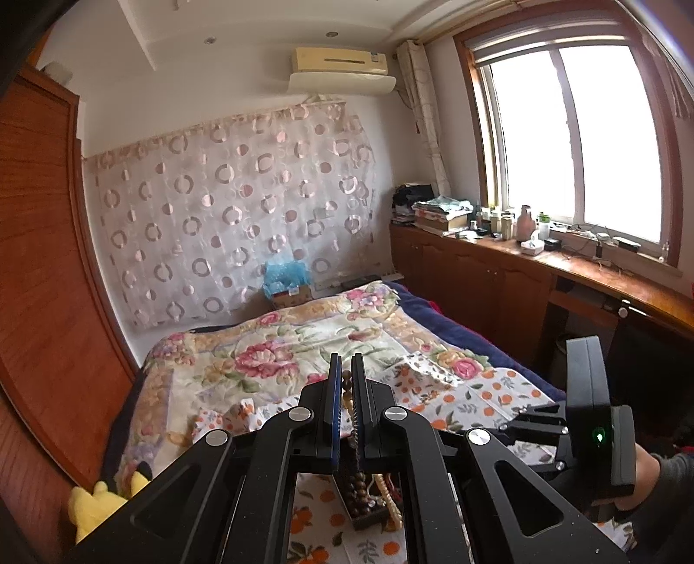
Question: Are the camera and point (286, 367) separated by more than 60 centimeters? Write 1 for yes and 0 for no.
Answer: 1

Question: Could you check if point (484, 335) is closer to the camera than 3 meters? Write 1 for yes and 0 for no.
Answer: 1

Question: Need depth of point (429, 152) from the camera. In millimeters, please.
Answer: 1891

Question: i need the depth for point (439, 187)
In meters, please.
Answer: 1.959

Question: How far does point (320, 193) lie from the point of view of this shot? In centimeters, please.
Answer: 199.8

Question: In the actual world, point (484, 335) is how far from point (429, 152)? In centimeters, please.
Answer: 149.2

